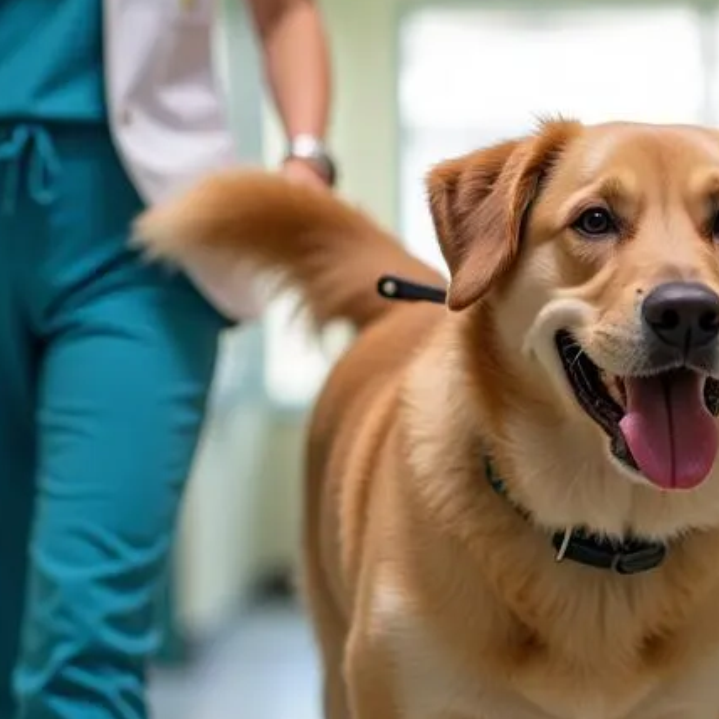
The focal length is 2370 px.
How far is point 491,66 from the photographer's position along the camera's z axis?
1164 cm

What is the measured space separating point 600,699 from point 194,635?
5.73m

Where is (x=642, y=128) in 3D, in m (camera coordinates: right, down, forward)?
(0.24, -0.20, 2.04)

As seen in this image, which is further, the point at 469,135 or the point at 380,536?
the point at 469,135

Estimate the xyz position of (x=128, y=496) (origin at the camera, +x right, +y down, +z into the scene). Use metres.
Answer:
(-0.23, 0.14, 2.37)

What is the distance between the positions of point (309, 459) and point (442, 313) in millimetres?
319

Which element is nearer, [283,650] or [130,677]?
[130,677]

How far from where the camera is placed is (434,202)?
2084 millimetres

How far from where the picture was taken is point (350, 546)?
7.52ft

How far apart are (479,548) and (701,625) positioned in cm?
21

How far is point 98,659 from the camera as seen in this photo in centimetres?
231

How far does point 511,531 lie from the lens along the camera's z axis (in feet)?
6.69

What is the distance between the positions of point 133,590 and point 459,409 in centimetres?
46

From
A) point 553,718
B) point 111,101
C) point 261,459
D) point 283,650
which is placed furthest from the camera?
point 261,459

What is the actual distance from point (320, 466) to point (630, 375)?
789 millimetres

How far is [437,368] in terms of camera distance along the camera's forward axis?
2147mm

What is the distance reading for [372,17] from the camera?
37.9 ft

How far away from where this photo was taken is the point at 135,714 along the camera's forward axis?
2.36 m

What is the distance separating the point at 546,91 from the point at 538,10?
40 centimetres

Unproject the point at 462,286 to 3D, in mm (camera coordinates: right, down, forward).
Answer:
(88, -62, 2017)

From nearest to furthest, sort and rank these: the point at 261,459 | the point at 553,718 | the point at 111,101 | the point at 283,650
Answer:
1. the point at 553,718
2. the point at 111,101
3. the point at 283,650
4. the point at 261,459

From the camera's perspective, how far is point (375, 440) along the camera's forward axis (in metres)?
2.29

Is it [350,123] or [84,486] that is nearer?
[84,486]
